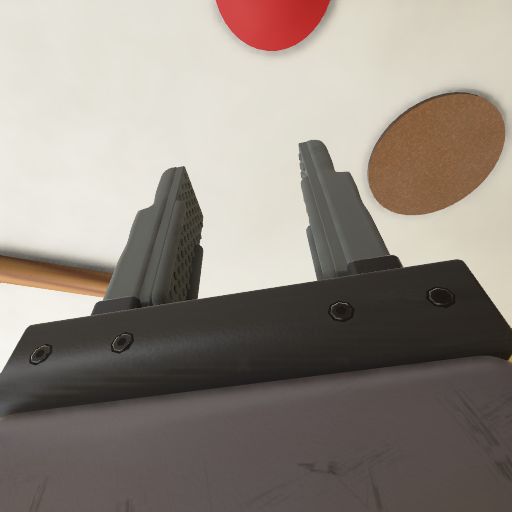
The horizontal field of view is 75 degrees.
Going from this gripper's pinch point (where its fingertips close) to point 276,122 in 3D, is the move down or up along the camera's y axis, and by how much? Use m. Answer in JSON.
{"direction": "up", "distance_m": 0.081}

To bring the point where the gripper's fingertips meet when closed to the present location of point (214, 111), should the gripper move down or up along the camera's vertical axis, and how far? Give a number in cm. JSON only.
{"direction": "up", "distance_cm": 8.7}

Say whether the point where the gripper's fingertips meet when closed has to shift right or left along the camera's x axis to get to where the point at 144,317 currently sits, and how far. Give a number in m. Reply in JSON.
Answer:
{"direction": "left", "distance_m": 0.020}

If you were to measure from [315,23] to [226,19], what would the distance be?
0.062 meters

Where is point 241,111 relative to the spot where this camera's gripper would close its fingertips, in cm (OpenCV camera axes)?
(-0.8, -8.8, 12.9)

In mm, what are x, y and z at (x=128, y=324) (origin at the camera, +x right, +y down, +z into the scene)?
(-27, 14, 70)

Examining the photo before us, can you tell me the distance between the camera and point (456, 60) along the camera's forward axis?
0.847ft

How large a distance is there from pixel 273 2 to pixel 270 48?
2.8cm

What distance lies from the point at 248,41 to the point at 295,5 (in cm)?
3.8

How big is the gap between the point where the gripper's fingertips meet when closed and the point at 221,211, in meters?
0.199

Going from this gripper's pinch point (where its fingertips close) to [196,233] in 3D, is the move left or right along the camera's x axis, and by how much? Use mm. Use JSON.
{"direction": "left", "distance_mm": 22}

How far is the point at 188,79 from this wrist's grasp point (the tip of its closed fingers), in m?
0.160

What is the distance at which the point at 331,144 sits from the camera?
0.301 meters

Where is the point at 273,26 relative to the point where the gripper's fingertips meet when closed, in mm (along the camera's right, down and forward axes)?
(16, -127, 82)

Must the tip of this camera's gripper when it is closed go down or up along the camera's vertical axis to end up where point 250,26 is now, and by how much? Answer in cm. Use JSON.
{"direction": "up", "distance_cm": 12.7}

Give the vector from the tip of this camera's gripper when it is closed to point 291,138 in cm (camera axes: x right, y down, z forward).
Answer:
(3.5, -7.1, 14.6)

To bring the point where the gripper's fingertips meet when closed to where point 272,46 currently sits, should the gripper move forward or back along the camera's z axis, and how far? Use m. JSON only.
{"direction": "forward", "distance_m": 0.092}

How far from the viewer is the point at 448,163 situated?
31.2 centimetres

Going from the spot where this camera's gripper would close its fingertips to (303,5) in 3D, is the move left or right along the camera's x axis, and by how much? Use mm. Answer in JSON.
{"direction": "right", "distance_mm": 36}

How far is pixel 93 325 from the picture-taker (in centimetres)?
7.1
